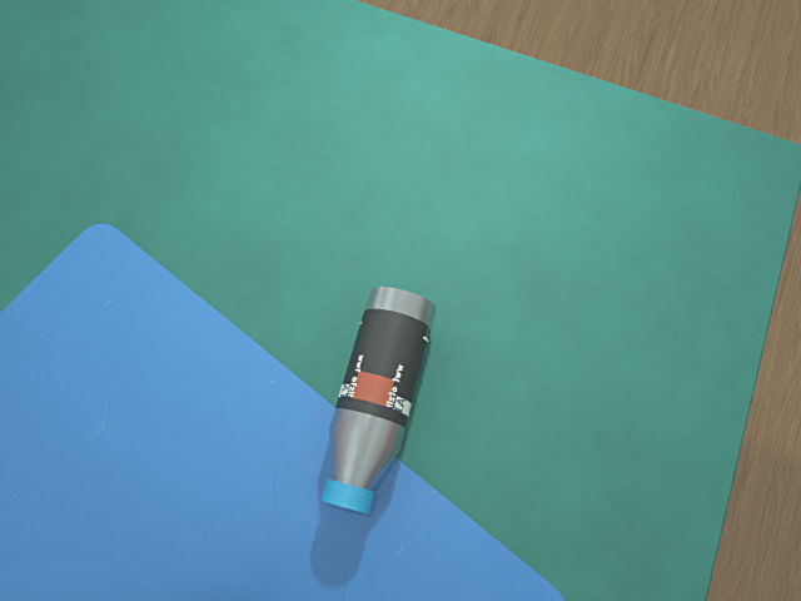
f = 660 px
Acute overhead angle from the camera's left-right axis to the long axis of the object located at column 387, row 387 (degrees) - 75 degrees
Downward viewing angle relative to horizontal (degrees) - 73 degrees
